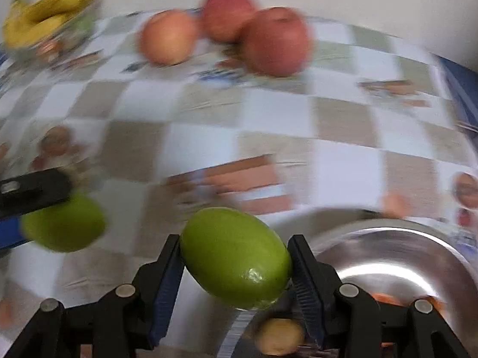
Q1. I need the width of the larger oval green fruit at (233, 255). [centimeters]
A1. 4.9cm.

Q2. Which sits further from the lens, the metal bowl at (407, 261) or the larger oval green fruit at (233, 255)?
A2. The metal bowl.

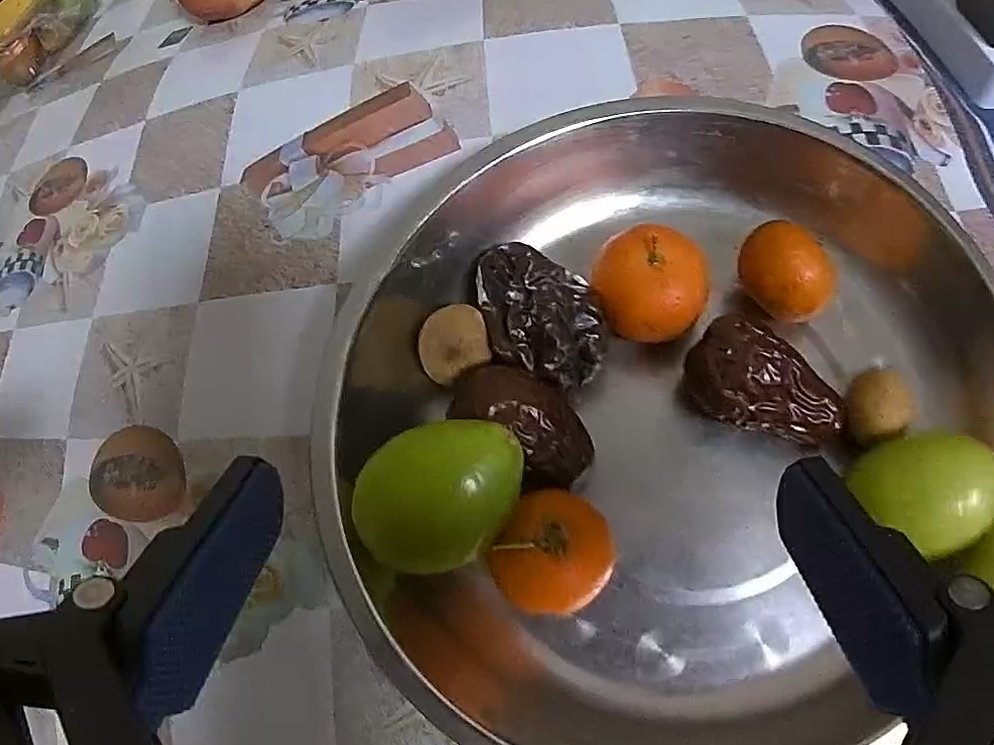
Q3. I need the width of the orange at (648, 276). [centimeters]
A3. 3.7cm.

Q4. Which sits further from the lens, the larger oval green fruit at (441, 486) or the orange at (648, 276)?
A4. The orange.

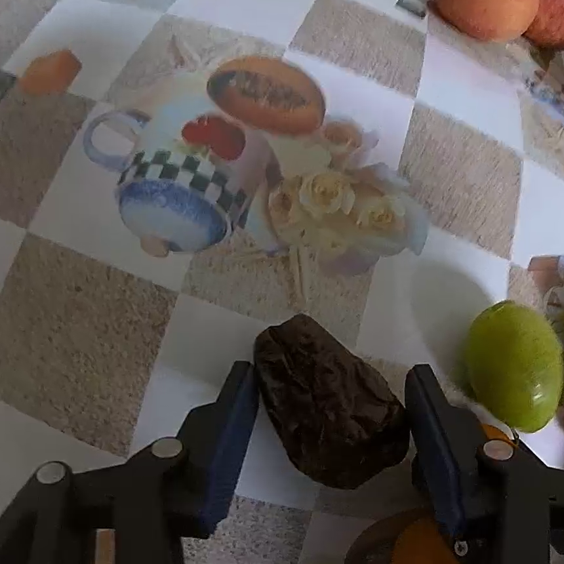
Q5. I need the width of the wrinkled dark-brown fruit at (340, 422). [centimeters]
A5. 3.5cm.

